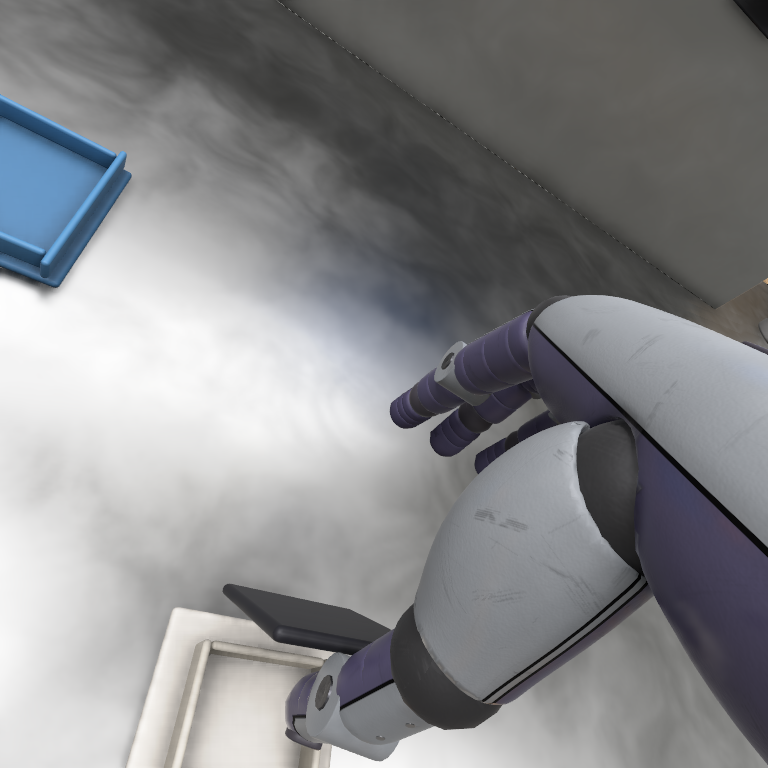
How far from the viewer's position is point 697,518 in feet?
0.19

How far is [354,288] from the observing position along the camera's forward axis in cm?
33.7

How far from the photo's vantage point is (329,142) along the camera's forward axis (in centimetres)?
41.0

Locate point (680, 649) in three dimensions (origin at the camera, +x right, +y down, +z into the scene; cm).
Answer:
(19.7, 17.6, 33.3)

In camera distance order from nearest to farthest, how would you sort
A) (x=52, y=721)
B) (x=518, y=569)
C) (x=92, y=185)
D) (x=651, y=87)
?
(x=518, y=569)
(x=52, y=721)
(x=92, y=185)
(x=651, y=87)

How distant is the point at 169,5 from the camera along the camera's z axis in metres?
0.38

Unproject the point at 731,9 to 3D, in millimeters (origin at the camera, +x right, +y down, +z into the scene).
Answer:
(321, -346, 464)

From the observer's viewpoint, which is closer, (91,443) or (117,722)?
(117,722)

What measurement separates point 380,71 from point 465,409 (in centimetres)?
46.4

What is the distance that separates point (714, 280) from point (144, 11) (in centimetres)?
74.2

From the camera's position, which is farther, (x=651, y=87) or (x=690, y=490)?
(x=651, y=87)

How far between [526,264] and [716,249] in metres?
0.36

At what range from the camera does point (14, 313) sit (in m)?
0.21

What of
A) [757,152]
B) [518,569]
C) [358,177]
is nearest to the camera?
[518,569]

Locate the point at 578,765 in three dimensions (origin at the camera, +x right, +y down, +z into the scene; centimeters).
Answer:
(9.6, 18.9, 24.9)

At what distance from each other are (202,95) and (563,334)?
1.152ft

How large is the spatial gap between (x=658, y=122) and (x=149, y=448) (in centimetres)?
60.7

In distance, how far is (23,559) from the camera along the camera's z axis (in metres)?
0.17

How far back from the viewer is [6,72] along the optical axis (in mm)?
271

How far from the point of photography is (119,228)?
26.0 cm

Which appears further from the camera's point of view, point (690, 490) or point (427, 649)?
point (427, 649)

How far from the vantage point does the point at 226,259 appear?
0.29 metres

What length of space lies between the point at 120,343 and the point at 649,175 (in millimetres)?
613
